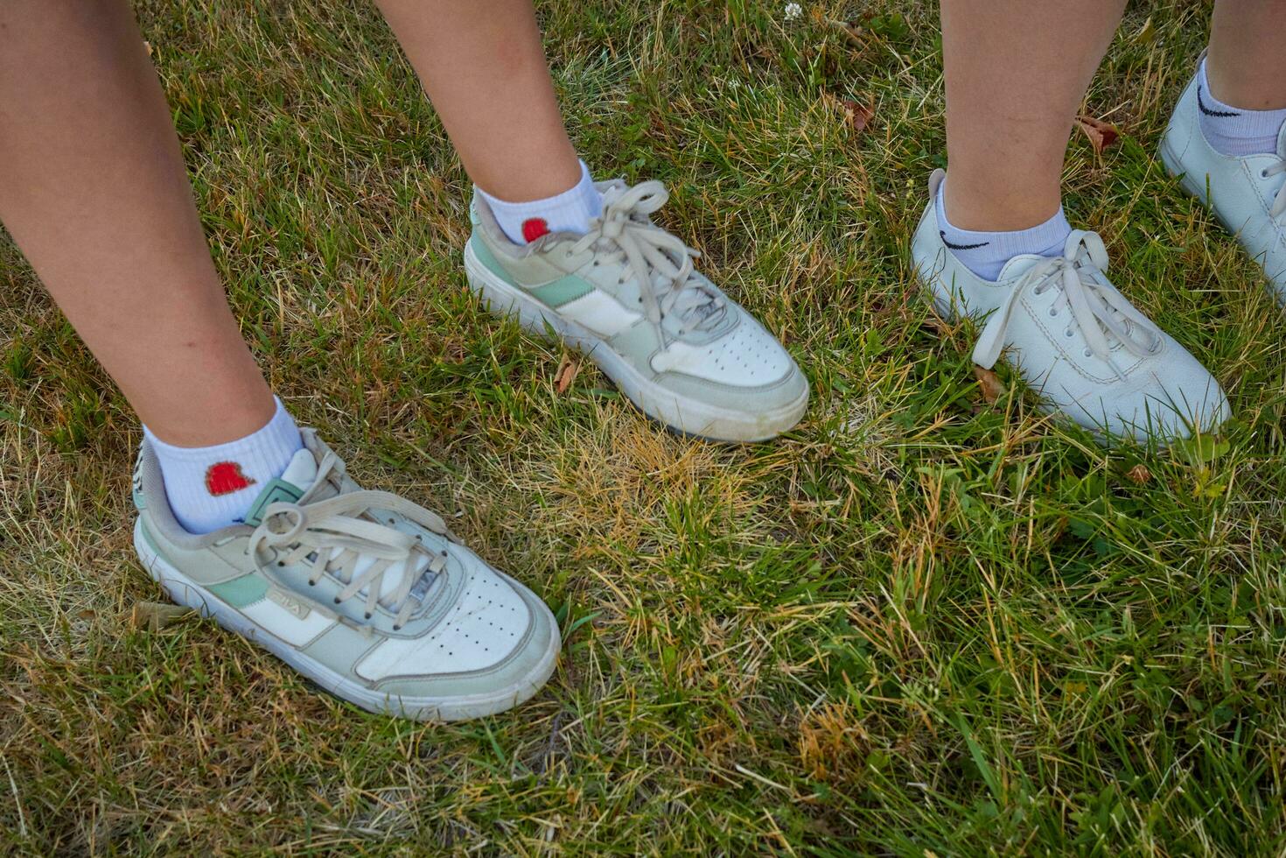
(1) Depth comparison between the rubber sole at 327,674 and the surface at 429,224: which is farther?
Solution: The surface at 429,224.
(2) depth from camera for the white nike sneaker at 353,592
Solution: Somewhere near 730 millimeters.
(3) Give me the direct distance from the white leather shoe upper at 1074,337 to the white nike sneaker at 353,592.
Solution: Looks like 460 millimeters.
(4) I'd like the distance from the camera to the white leather shoe upper at 1074,337.
Solution: The depth is 810 millimeters.
(5) Quick one: depth of the surface at 697,459?
Solution: Looks like 828 millimeters.
